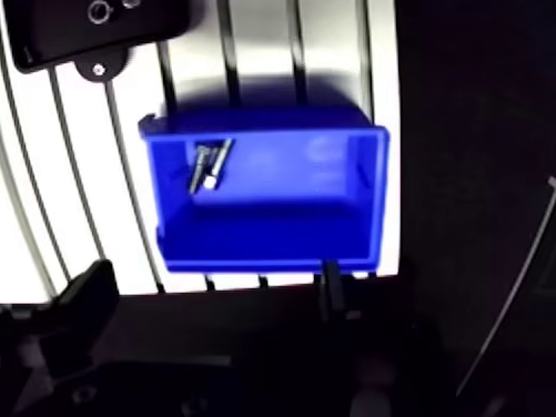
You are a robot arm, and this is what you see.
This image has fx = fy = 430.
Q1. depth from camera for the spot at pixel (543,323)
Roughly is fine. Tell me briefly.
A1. Its depth is about 160 cm.

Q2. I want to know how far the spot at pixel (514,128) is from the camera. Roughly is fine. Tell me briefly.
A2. Looks like 122 cm.

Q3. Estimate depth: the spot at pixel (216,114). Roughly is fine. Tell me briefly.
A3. Approximately 29 cm.

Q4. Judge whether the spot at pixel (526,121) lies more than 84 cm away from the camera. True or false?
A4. true

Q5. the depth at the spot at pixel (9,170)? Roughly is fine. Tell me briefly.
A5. I'd say 34 cm.

